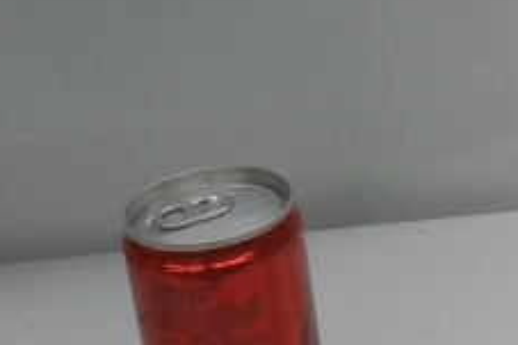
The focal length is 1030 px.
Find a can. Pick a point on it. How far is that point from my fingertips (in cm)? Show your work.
Where the fingertips would meet: at (264, 329), depth ~ 11.9 cm
Can: at (213, 220), depth ~ 30.6 cm
Forward = object depth - fingertip depth = 30.6 - 11.9 = 18.7 cm
Right of the fingertips ~ -0.4 cm
Down from the fingertips ~ 1.8 cm
Distance = sqrt(forward**2 + right**2 + down**2) = sqrt(18.7**2 + (-0.4)**2 + 1.8**2) = 18.8 cm
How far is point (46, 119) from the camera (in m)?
0.62
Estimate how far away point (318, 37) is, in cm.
59.1
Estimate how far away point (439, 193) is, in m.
0.62
